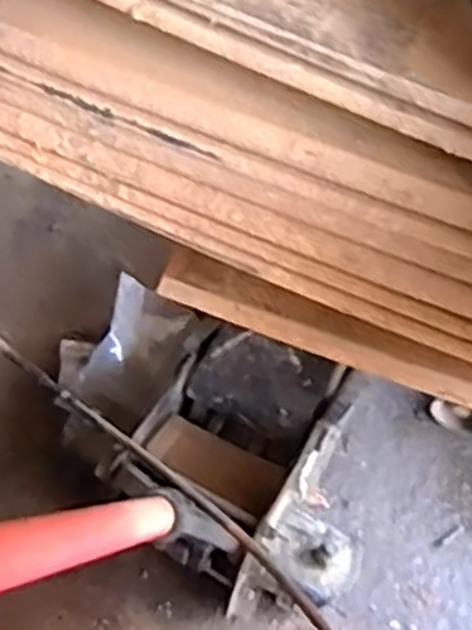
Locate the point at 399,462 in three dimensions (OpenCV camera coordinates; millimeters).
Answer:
(199, 179, 1093)

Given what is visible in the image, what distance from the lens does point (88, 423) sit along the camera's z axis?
3.025ft

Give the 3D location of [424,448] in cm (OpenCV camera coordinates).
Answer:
(23.6, 16.5, 111.8)

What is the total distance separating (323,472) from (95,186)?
826 mm

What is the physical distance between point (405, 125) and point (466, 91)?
18mm

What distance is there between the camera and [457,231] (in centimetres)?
25.2

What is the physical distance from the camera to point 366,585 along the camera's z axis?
0.981 metres

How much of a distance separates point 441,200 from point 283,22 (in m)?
0.070

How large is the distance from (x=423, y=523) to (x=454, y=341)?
31.89 inches

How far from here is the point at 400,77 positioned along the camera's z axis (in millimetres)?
223

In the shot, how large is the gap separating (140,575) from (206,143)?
75.6 centimetres

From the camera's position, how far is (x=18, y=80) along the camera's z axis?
0.836ft

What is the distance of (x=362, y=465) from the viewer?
42.52 inches

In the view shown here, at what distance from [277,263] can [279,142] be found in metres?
0.049

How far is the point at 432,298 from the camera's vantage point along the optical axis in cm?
27.1

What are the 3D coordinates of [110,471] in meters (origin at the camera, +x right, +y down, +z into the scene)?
(-0.131, 0.158, 0.850)

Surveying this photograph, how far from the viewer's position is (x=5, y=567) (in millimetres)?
425

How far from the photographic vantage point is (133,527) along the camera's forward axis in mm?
646
